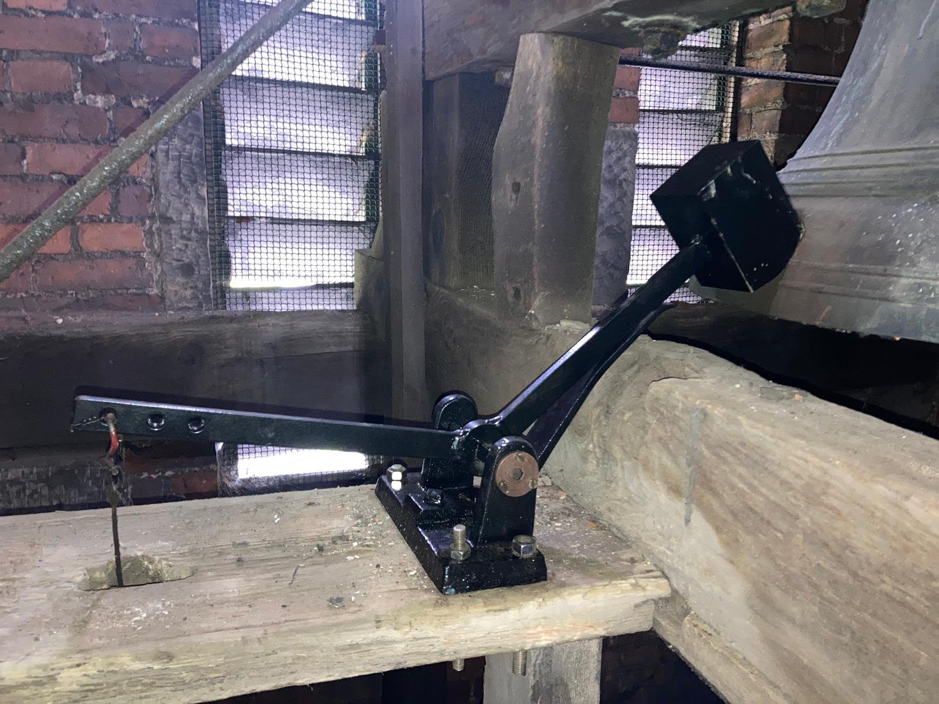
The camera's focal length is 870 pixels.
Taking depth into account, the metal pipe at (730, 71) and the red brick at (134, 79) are 1.09 m apart.
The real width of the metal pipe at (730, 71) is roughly 0.02 m.
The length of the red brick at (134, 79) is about 0.20 m.
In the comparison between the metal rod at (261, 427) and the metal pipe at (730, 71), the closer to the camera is the metal rod.
